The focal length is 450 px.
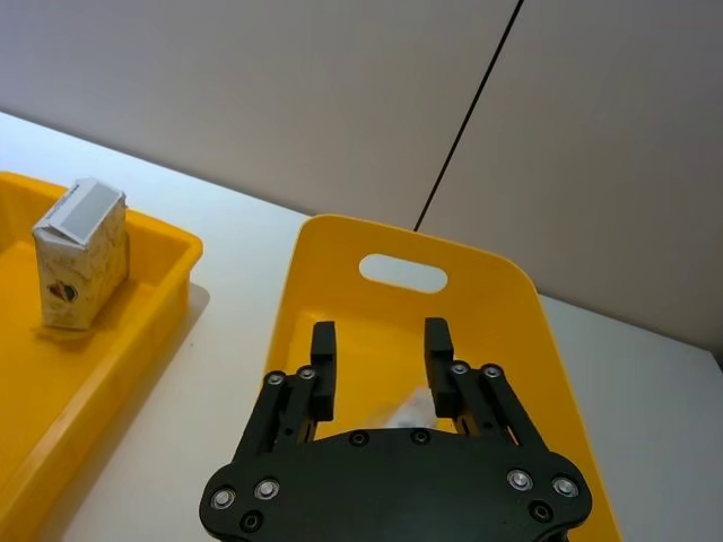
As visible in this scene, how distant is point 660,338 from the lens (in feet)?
1.89

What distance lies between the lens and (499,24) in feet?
1.27

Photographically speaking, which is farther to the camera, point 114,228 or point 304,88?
point 304,88

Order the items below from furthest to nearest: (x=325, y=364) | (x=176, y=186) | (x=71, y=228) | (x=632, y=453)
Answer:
(x=176, y=186)
(x=632, y=453)
(x=71, y=228)
(x=325, y=364)

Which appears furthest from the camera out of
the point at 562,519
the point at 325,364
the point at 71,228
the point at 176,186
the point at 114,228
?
the point at 176,186

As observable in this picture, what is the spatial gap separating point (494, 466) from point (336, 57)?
0.41 metres

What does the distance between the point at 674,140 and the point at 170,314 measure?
0.48 meters

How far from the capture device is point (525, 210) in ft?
1.64

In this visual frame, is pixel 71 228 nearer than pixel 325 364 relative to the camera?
No

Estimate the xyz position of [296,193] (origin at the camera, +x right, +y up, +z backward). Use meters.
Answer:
(-0.081, 0.093, -0.538)

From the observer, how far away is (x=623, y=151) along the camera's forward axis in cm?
43.4

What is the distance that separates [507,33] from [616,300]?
1.183 ft

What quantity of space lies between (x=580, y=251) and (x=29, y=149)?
626 mm

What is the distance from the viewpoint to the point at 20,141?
0.48 metres

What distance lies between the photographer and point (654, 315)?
562 mm

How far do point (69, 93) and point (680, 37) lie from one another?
607 millimetres

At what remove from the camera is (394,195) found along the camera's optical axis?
51.8 centimetres

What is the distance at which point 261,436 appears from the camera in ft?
0.43

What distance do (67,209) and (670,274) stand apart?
1.966 feet

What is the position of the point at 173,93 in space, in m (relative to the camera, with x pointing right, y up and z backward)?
(-0.205, 0.192, -0.476)

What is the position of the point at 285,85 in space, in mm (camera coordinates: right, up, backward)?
(-80, 189, -451)

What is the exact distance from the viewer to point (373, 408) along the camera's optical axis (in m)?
0.38

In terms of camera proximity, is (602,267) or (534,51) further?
(602,267)
